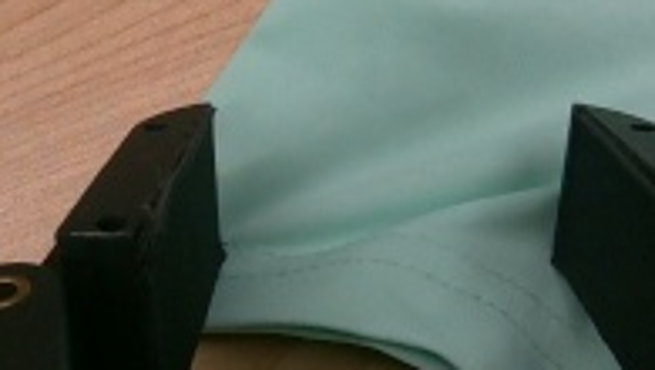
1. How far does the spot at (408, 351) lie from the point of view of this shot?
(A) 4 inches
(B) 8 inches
(A)
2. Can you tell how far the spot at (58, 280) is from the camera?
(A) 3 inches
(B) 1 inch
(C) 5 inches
(A)
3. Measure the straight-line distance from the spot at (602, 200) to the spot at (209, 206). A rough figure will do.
2 inches
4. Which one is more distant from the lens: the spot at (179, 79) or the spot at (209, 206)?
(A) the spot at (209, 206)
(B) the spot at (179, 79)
(B)
